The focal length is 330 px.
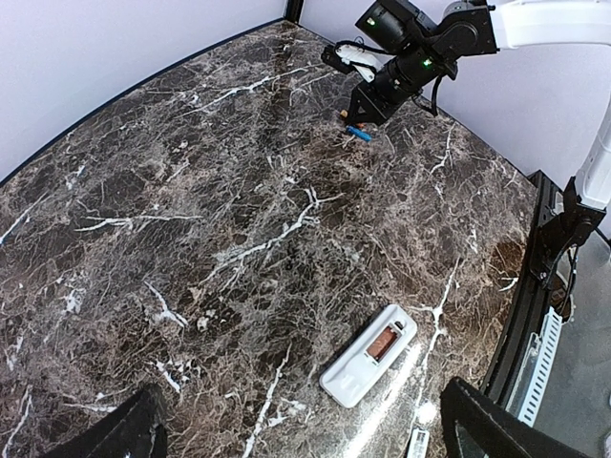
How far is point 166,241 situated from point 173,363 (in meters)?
0.143

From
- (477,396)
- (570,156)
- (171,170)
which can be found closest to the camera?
(477,396)

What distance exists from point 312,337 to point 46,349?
0.310 meters

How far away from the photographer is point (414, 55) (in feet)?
1.156

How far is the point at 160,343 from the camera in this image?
1.033 feet

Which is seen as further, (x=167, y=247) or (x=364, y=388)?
(x=167, y=247)

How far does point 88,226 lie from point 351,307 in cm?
34.4

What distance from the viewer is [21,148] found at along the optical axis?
375mm

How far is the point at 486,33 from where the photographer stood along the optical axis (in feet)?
0.916

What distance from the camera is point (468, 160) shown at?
0.557 meters

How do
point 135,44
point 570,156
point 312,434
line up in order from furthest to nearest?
point 570,156 > point 135,44 > point 312,434

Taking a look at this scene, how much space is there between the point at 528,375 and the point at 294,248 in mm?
395

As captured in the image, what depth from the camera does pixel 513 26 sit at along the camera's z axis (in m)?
0.260

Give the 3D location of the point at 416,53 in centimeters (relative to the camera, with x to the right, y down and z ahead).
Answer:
(14.8, -22.0, 34.8)

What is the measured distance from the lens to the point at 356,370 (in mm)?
321

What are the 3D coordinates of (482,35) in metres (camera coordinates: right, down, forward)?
(0.208, -0.219, 0.283)

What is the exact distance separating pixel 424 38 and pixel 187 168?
13.77 inches

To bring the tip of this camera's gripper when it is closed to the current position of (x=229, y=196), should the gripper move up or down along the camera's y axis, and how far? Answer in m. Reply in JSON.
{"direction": "up", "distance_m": 0.099}

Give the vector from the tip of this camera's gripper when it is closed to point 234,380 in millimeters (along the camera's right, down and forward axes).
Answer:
(-68, 102, 221)

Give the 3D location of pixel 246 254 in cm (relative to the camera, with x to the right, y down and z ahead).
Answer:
(-6.0, 2.8, 38.4)

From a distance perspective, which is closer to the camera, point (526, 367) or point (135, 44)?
point (526, 367)

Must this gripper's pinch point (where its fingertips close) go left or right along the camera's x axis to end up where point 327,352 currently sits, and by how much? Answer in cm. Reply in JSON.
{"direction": "right", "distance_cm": 3.1}

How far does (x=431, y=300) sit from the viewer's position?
400 millimetres

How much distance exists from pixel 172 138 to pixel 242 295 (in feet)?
0.844

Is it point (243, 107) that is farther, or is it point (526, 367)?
point (243, 107)

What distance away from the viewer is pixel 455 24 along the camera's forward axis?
286mm

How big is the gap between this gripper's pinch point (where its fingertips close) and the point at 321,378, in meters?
0.250
